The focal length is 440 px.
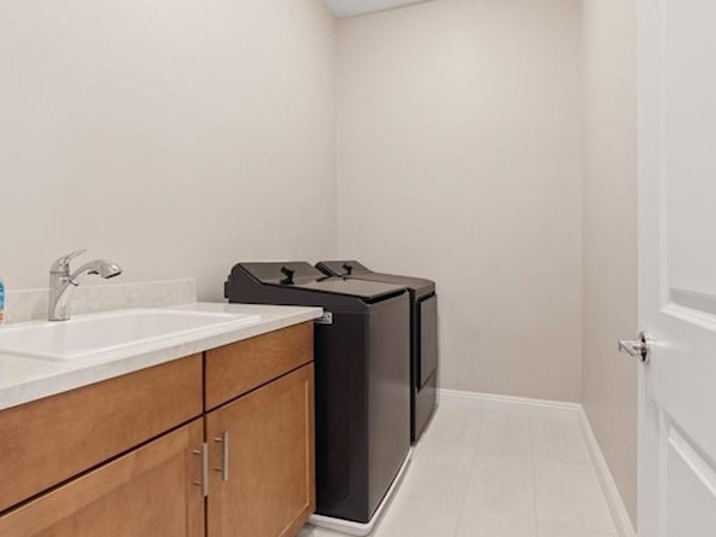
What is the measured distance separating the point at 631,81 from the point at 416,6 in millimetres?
2061

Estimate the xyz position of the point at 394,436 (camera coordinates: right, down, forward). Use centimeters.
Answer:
(16, 76, 198)

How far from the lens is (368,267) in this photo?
3.29m

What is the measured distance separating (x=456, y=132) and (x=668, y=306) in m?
2.50

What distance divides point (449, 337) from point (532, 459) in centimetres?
99

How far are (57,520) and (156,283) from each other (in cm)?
110

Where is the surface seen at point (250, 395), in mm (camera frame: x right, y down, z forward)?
(-301, 358, 1246)

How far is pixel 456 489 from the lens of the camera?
2.01 meters

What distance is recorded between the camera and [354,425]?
64.1 inches

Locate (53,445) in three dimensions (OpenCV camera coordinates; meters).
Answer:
(-0.50, 0.29, 0.73)

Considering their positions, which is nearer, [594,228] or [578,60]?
[594,228]

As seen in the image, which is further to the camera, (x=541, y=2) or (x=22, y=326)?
(x=541, y=2)

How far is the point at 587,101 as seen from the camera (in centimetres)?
254

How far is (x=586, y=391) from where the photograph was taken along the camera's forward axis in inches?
103

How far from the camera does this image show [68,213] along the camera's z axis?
57.3 inches

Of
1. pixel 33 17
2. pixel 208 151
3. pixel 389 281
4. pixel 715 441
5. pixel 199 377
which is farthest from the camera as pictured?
pixel 389 281

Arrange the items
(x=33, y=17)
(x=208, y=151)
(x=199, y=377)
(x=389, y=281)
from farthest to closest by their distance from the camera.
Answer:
(x=389, y=281) → (x=208, y=151) → (x=33, y=17) → (x=199, y=377)

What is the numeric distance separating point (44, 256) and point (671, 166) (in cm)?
163

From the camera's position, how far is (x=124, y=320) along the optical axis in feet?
4.83

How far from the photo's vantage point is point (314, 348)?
1.68 m

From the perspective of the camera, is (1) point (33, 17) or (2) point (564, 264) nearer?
(1) point (33, 17)

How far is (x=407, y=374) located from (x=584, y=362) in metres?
1.21

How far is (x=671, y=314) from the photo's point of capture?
76cm
